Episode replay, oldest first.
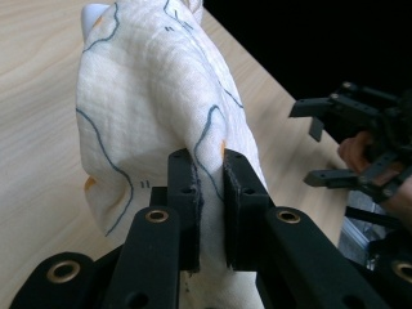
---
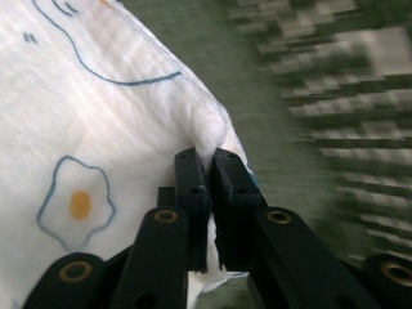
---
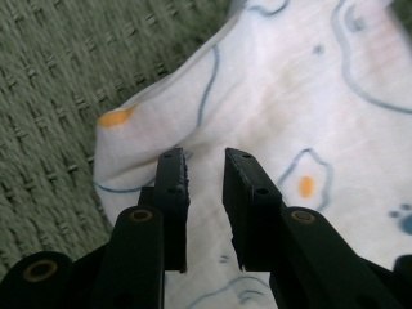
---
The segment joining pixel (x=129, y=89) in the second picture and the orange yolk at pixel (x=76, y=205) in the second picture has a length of 5.3cm.
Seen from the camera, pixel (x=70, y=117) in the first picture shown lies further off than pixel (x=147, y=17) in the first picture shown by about 12.2cm.
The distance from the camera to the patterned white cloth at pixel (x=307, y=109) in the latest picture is 12.3cm.
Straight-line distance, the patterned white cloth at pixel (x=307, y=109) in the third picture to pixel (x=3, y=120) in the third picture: 14.0cm.
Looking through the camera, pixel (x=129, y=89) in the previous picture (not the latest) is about 11.4cm away.
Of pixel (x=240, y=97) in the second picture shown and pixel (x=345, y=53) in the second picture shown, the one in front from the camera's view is pixel (x=345, y=53) in the second picture shown.
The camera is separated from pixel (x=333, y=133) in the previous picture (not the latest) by 15.2cm.
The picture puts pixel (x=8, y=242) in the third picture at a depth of 12.6cm.
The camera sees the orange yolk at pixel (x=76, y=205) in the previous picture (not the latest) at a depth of 11.0cm.
